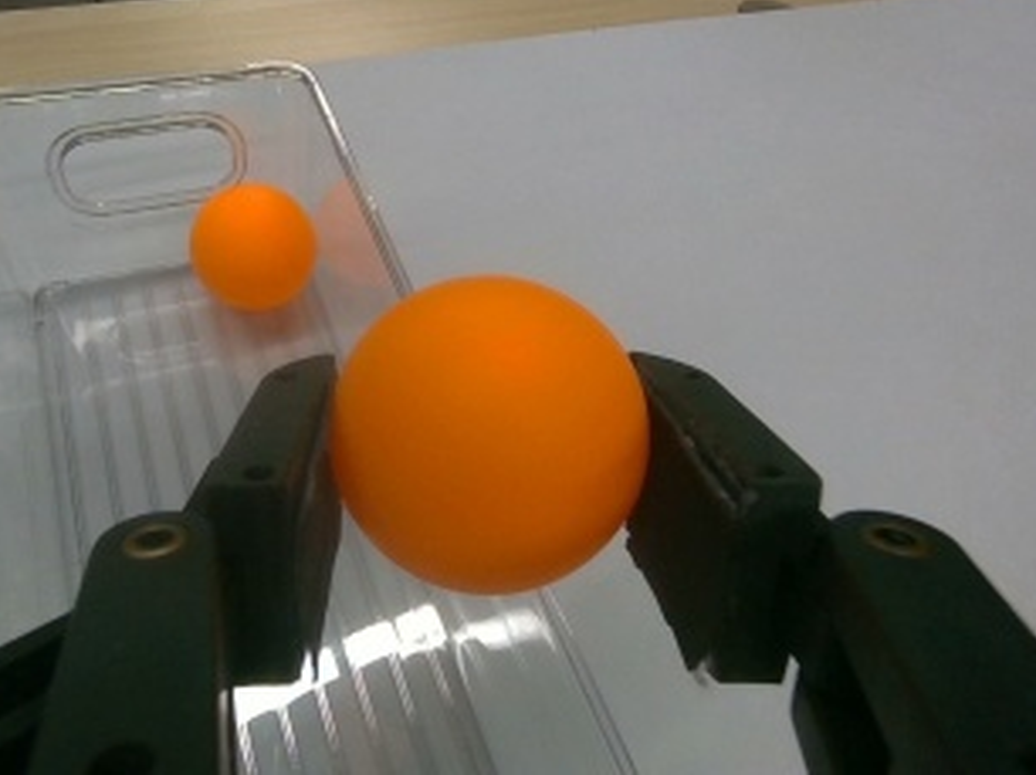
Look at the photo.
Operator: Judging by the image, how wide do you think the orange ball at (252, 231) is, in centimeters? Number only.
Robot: 3.9
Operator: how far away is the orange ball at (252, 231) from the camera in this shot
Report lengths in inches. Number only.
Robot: 8.8
